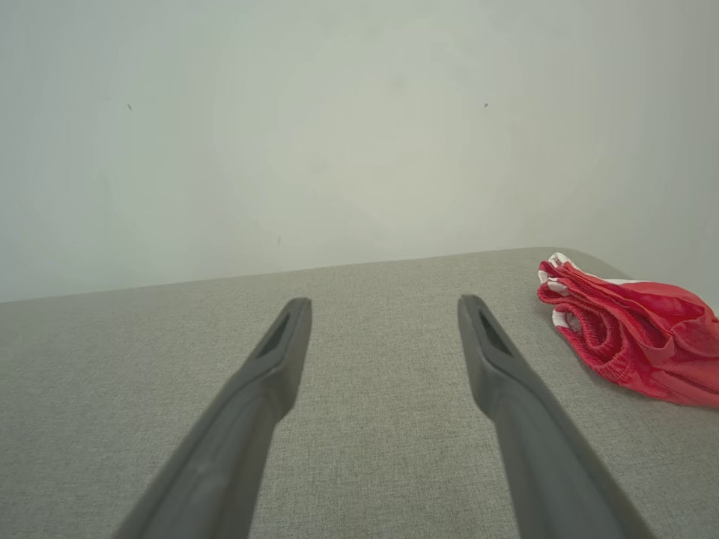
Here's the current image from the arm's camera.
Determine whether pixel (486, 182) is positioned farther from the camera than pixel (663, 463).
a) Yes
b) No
a)
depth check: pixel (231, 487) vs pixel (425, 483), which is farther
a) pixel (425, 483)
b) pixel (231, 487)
a)
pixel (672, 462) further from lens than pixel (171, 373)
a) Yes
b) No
b)
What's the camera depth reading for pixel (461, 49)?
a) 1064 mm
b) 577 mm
b)
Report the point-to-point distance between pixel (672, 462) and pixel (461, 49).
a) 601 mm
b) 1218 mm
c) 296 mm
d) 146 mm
a)
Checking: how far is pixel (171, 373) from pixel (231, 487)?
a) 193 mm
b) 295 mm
b)
